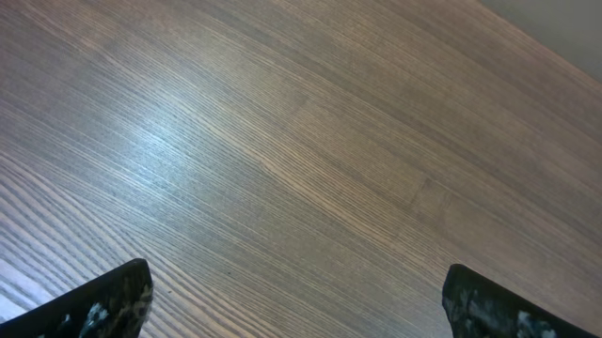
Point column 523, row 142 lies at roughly 15 inches from the camera.
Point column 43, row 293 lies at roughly 10 inches from the camera.
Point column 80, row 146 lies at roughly 12 inches from the camera.
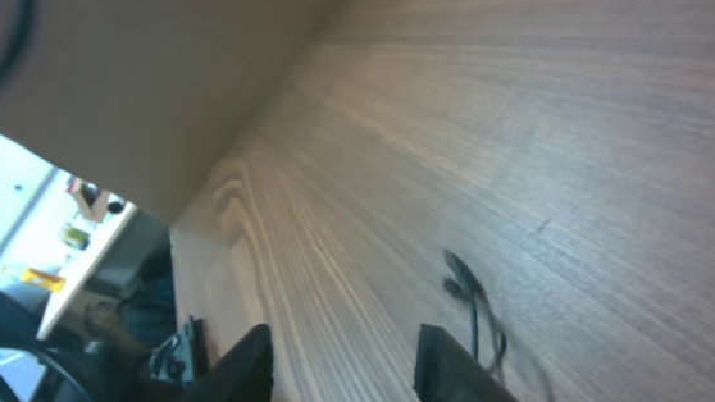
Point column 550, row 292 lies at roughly 11 inches from the camera.
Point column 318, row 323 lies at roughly 16 inches from the camera.
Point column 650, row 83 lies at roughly 11 inches from the camera.
